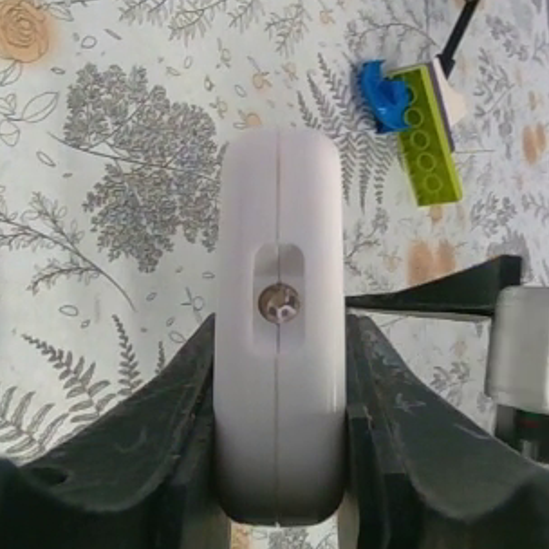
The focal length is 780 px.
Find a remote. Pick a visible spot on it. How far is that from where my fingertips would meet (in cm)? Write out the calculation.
Where the fingertips would meet: pixel (295, 332), depth ≈ 14.9 cm
Remote: pixel (279, 246), depth ≈ 10.5 cm
Forward = object depth - fingertip depth = 10.5 - 14.9 = -4.4 cm
Right of the fingertips ≈ -0.2 cm
Down from the fingertips ≈ -1.7 cm
Distance = √(forward² + right² + down²) = √((-4.4)² + (-0.2)² + (-1.7)²) = 4.7 cm
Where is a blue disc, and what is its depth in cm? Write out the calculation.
Position in the image: (378, 93)
Edge pixels: (374, 60), (397, 131)
Span in pixels = √((397 - 374)² + (131 - 60)²) = 75 px
Actual span ≈ 4.9 cm
Distance = focal length × actual span / span in pixels = 780 × 4.9 / 75 = 51.0 cm
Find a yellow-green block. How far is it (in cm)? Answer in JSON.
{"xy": [427, 134], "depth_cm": 52.4}
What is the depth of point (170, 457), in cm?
8.3
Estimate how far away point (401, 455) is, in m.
0.084
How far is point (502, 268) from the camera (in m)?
0.313
